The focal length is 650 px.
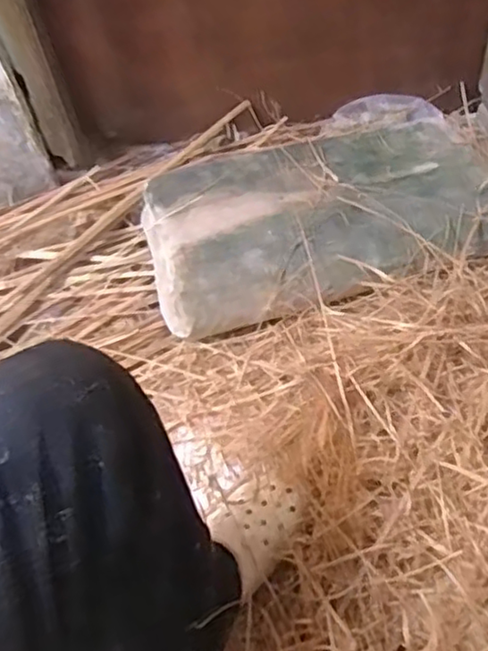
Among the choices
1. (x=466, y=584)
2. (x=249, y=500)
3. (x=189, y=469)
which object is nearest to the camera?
(x=466, y=584)

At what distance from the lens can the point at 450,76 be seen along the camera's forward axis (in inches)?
47.61

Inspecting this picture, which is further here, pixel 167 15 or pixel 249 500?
pixel 167 15

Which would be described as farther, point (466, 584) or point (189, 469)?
point (189, 469)

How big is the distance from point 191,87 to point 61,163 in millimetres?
287

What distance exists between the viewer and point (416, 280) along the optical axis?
985 millimetres

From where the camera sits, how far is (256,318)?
39.28 inches

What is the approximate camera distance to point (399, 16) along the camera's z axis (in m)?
1.104

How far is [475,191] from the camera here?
38.46 inches

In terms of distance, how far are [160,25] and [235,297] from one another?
1.877 feet

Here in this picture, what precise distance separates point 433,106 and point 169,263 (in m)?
0.668

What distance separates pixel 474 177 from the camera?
1.016 metres

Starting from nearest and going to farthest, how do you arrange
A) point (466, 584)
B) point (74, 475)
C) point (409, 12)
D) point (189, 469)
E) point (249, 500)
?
point (74, 475), point (466, 584), point (249, 500), point (189, 469), point (409, 12)

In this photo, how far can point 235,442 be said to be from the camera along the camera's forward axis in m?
0.920

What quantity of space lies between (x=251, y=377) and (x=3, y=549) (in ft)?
1.777

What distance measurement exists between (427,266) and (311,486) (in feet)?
1.228

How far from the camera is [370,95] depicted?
123.7cm

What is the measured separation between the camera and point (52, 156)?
1211mm

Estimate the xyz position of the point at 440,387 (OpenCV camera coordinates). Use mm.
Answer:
(272, 81, 892)

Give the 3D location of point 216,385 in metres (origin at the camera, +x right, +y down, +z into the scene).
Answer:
(-0.035, 0.080, 0.988)

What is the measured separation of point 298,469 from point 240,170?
52.2cm

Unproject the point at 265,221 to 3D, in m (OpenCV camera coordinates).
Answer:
(0.036, -0.169, 1.019)

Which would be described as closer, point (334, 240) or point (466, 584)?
point (466, 584)
